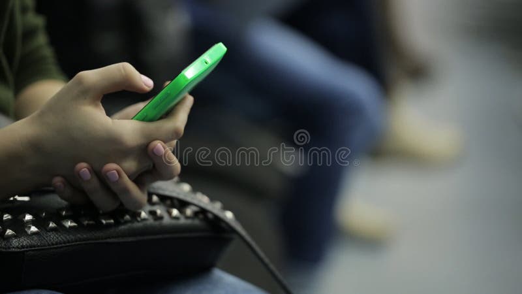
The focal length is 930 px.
**Which one is closer to the lens, the beige shoe near <419, 136> or the green smartphone near <181, 85>, in this image? Reply in plain English.**
It looks like the green smartphone is nearer.

**In this image, which is closer: the spot at <404, 170> or the spot at <176, 193>? Reply in plain English.**
The spot at <176, 193>.

**What depth does the camera see the spot at <17, 70> at? (in mm) Roughly is fine. Reply in plain English.**
I'd say 836 mm.

